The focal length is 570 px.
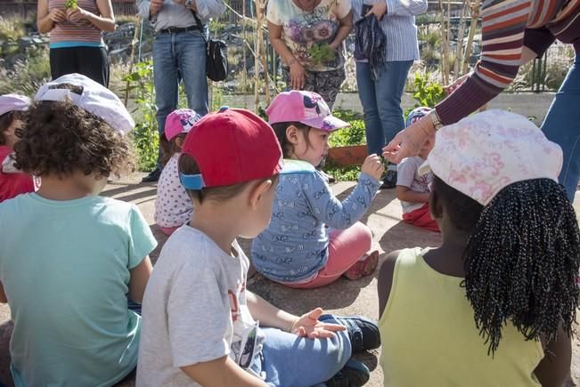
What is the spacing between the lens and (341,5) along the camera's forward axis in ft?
14.9

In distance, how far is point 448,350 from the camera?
4.89 ft

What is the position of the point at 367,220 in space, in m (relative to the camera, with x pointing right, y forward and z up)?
(0.54, 3.98, -0.19)

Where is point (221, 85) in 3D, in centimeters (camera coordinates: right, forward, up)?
(-116, 962, 182)

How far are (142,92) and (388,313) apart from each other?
6.76 m

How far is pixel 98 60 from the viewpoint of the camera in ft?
15.6

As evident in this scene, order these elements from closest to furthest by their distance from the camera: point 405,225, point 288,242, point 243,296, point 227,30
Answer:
1. point 243,296
2. point 288,242
3. point 405,225
4. point 227,30

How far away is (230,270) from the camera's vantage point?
5.20 ft

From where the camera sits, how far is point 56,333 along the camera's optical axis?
185cm

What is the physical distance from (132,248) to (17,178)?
1381 mm

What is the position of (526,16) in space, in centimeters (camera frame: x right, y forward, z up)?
(86, 208, 65)

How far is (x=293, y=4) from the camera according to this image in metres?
4.49

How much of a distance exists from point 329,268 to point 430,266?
1329 millimetres

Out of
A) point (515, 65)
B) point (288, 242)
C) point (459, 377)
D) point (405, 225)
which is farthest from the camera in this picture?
point (405, 225)

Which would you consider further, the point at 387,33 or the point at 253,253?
the point at 387,33

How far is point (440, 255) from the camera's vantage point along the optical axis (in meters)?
1.52

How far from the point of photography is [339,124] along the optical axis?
9.95 ft

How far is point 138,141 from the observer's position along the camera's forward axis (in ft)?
22.7

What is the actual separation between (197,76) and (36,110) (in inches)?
119

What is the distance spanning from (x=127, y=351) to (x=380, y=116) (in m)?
3.18

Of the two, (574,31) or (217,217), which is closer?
(217,217)

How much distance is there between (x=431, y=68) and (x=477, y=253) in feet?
47.9

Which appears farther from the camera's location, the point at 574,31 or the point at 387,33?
the point at 387,33
